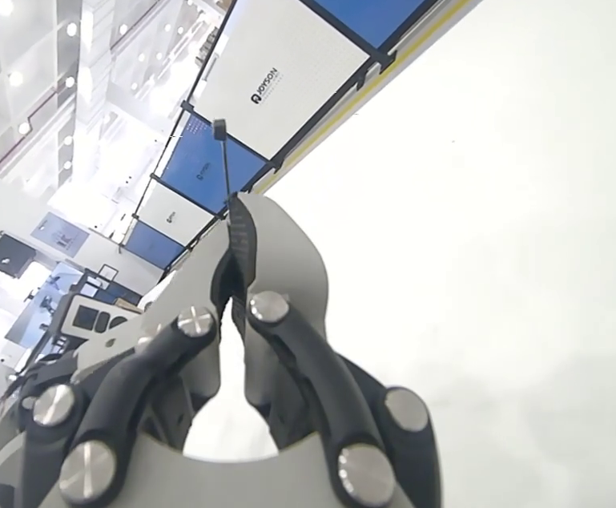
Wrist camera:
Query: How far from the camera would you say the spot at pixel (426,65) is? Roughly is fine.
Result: Approximately 44 centimeters.
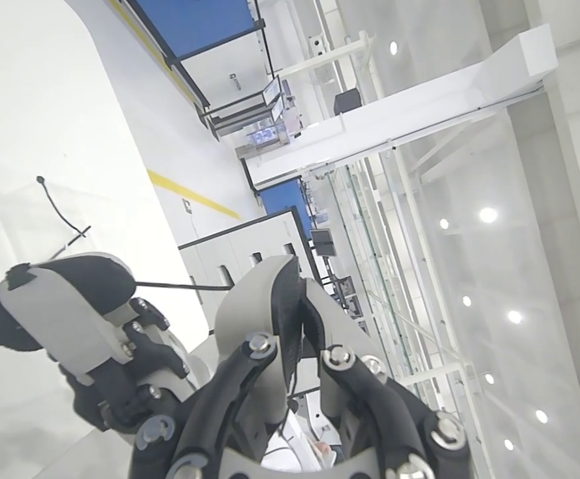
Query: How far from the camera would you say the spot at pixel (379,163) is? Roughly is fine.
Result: Approximately 446 centimeters.
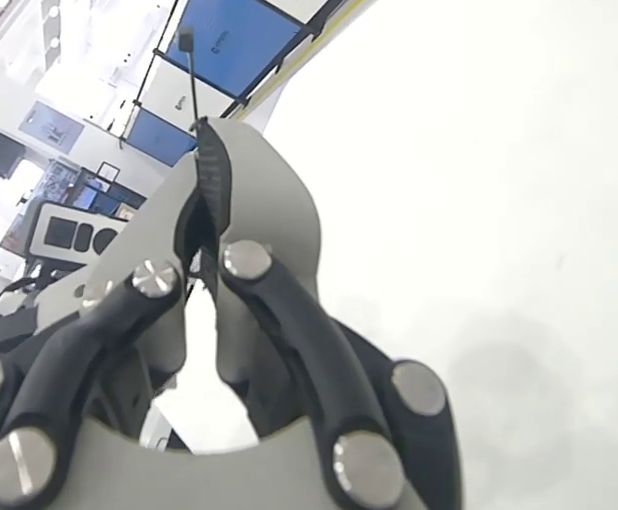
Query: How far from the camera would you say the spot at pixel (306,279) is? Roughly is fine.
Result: Approximately 10 centimeters.
